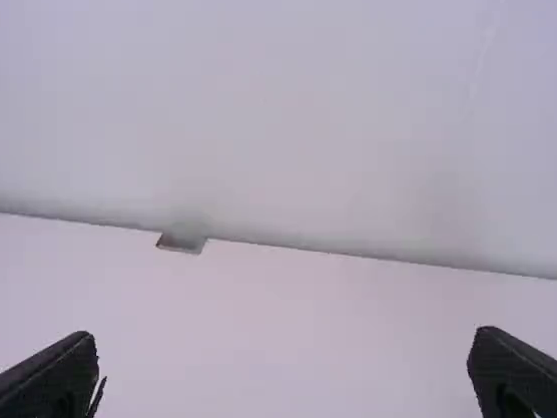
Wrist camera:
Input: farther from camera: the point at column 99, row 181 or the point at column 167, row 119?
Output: The point at column 99, row 181 lies farther out.
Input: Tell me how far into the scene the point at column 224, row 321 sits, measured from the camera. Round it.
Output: About 44 centimeters from the camera.
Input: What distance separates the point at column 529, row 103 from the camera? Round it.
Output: Its depth is about 38 centimeters.
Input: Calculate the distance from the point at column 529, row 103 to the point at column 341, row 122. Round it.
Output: I get 18 centimeters.
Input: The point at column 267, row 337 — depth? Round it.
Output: The depth is 43 centimeters.
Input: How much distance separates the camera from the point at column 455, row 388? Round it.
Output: The point at column 455, row 388 sits about 38 centimeters away.
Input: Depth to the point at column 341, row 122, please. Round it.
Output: I'd say 43 centimeters.
